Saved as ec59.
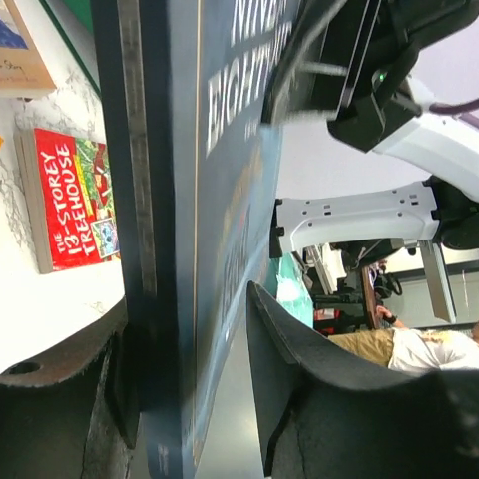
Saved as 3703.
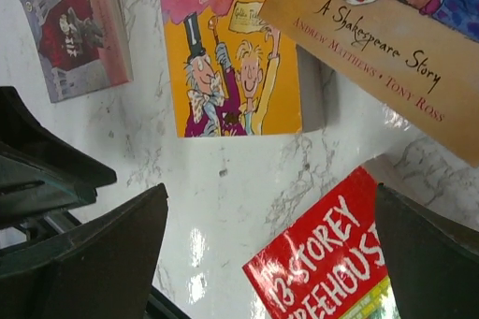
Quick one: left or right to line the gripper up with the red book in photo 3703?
Right
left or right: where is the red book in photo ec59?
Left
